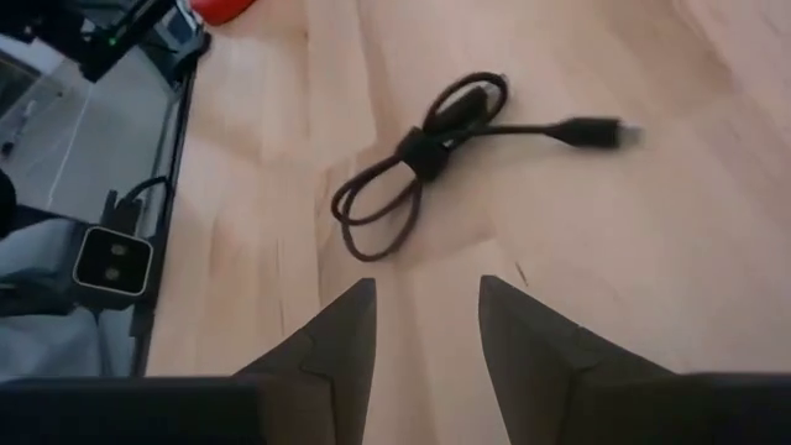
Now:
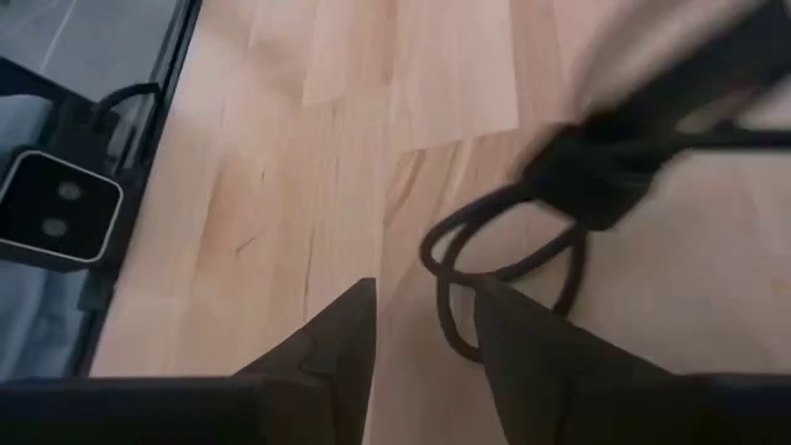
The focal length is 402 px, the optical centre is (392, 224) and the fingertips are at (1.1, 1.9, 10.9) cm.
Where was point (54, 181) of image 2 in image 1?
[109, 244]
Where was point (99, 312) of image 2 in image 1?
[145, 333]
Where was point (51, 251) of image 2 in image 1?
[113, 289]
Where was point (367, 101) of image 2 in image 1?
[298, 150]
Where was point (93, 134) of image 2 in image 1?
[127, 211]
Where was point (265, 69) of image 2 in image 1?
[234, 148]
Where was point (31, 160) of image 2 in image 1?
[94, 232]
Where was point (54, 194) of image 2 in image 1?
[110, 252]
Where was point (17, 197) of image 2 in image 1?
[88, 256]
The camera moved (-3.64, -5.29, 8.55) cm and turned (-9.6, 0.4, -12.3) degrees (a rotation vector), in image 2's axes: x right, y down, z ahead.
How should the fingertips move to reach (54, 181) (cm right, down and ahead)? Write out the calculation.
Same point in image 1: (109, 244)
Lens distortion: small
With the camera's turn undone = (109, 244) rotated by (9.6, -0.4, 12.3) degrees = (109, 114)
Shift in y = 114 − 181 = -67 px
Pixels from centre = 114 − 224 = -110 px
Depth = (focal length × move down − pixels from centre × move ahead) / shift = (402 × (-5.29) − (-110) × 8.55) / (-67) = (-2126.58 − (-940.5)) / (-67) = -1186.08 / (-67) = 17.7 cm
Right of the camera ≈ -15.0 cm
Down from the camera ≈ -2.0 cm
From the fingertips = (right, down, depth) − fingertips = (-15.0, -2.0, 17.7) − (1.1, 1.9, 10.9) = (-16.1, -3.9, 6.8) cm
Between the fingers? no
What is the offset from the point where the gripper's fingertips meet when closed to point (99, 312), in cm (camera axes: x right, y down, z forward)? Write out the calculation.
Same point in image 1: (145, 333)
Lens distortion: small
With the camera's turn undone = (145, 333) rotated by (9.6, -0.4, 12.3) degrees = (136, 210)
Shift in y = 210 − 312 = -102 px
Pixels from centre = 210 − 224 = -14 px
Depth = (focal length × move down − pixels from centre × move ahead) / shift = (402 × (-5.29) − (-14) × 8.55) / (-102) = (-2126.58 − (-119.7)) / (-102) = -2006.88 / (-102) = 19.7 cm
Right of the camera = (x − centre x) × depth / focal length = (99 − 392) × 19.7 / 402 = -14.4 cm
Down from the camera = (y − centre y) × depth / focal length = (312 − 224) × 19.7 / 402 = 4.3 cm
From the fingertips = (right, down, depth) − fingertips = (-14.4, 4.3, 19.7) − (1.1, 1.9, 10.9) = (-15.5, 2.4, 8.8) cm
Between the fingers? no
